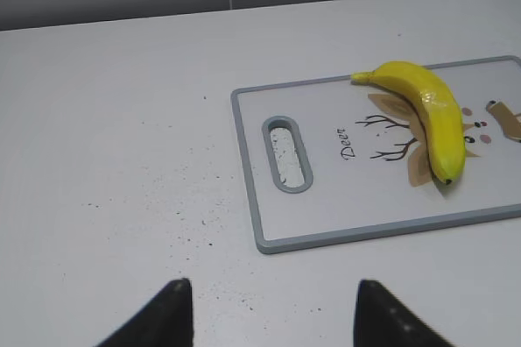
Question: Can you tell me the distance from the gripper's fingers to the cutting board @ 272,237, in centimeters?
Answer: 25.3 cm

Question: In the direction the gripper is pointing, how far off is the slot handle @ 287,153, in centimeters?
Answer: 32.2 cm

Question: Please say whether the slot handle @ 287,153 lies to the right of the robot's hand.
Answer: Yes

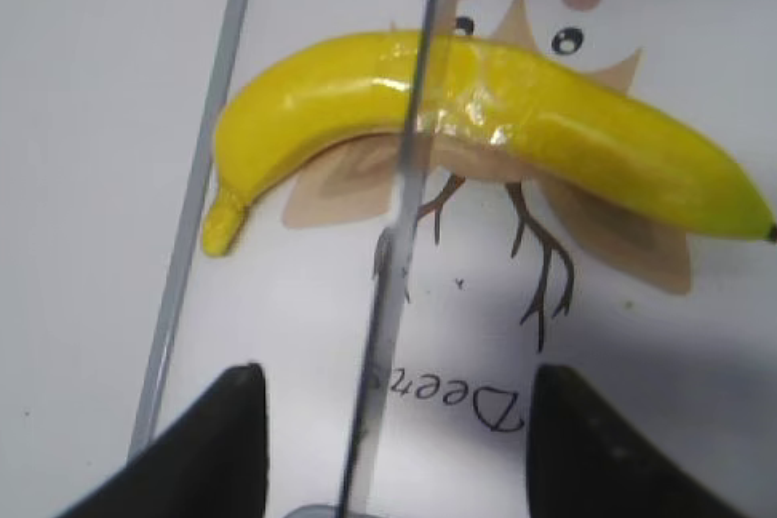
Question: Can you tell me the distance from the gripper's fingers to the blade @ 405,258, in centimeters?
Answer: 13.6 cm

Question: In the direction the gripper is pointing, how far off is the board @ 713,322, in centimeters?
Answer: 11.1 cm

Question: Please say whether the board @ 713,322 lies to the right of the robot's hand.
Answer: Yes

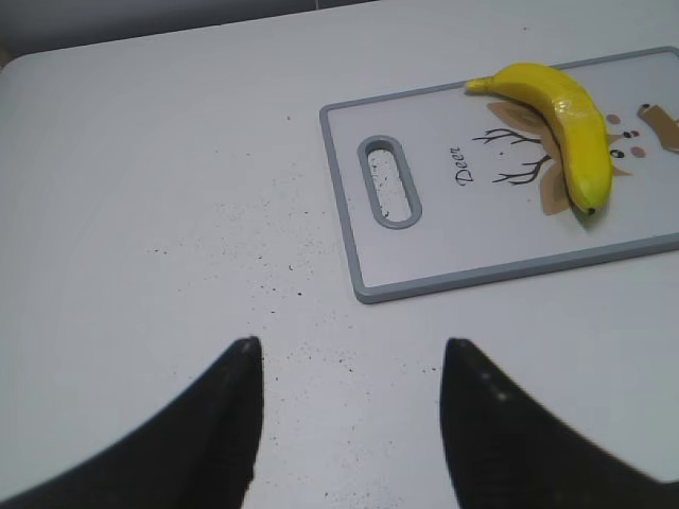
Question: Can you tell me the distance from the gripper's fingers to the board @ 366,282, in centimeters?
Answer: 25.4 cm

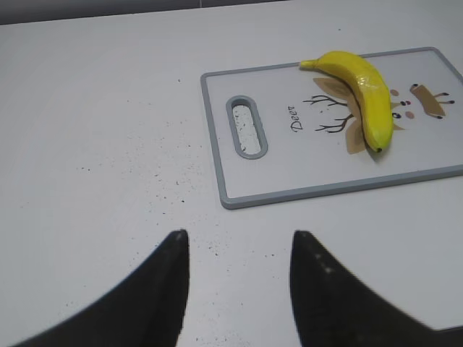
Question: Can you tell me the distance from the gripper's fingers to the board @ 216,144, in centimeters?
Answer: 30.1 cm

